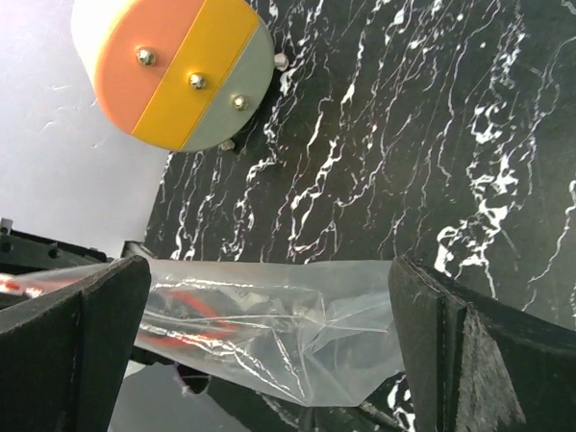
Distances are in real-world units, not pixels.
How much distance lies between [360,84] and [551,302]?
33.5cm

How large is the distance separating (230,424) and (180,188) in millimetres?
410

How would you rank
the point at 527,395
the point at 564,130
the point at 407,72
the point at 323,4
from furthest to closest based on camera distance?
the point at 323,4, the point at 407,72, the point at 564,130, the point at 527,395

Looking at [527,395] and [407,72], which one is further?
[407,72]

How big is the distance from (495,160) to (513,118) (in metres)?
0.044

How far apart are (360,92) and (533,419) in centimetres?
51.3

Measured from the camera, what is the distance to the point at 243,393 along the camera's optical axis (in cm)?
58.9

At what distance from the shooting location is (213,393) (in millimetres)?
628

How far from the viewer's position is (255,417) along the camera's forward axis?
1.860 ft

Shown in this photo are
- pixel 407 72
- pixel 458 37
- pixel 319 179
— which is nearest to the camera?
pixel 458 37

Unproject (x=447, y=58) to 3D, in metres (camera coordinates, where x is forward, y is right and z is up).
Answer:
(0.467, 0.180, 0.178)

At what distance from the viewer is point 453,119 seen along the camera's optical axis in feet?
1.484

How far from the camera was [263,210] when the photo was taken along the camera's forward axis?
0.620m

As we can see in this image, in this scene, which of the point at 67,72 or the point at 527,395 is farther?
the point at 67,72

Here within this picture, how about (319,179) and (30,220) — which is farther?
(30,220)

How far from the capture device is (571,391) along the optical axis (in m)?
0.056

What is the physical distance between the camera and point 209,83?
1.843ft

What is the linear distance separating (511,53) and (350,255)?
278mm

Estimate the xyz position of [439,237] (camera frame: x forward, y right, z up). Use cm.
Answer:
(44.1, 16.1, -2.2)

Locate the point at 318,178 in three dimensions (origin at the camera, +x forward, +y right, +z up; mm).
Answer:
(562, 41, 50)

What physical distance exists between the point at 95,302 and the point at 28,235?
28.1cm

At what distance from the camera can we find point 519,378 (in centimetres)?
6.8

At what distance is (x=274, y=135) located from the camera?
63.2 centimetres
